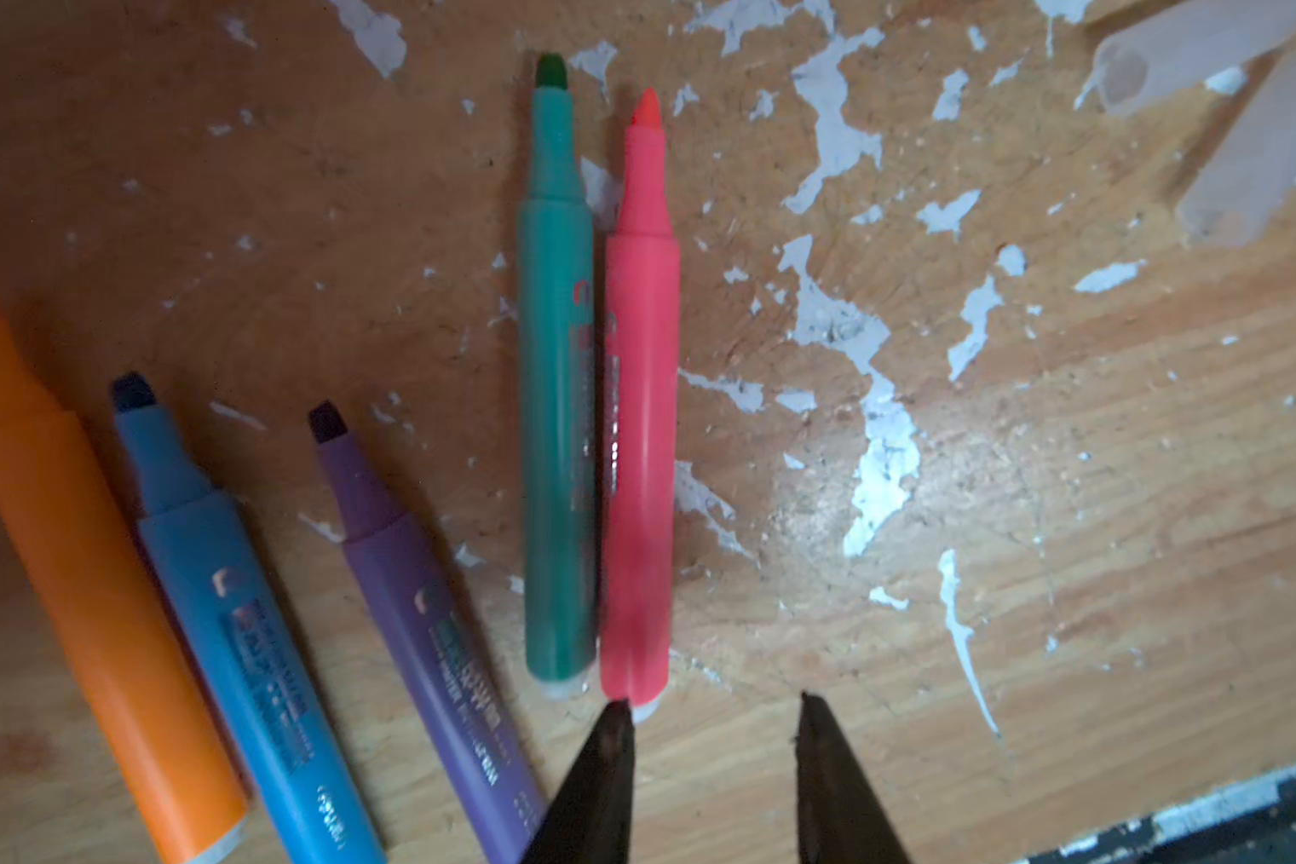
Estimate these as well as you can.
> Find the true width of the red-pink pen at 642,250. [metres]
Roughly 0.014 metres
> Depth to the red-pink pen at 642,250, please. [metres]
Roughly 0.112 metres
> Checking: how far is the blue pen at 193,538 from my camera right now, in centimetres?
Roughly 11.6 centimetres
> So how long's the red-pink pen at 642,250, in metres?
Roughly 0.124 metres
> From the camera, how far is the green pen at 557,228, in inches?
Roughly 4.3 inches
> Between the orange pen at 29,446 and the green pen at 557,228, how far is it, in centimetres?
Roughly 11.1 centimetres
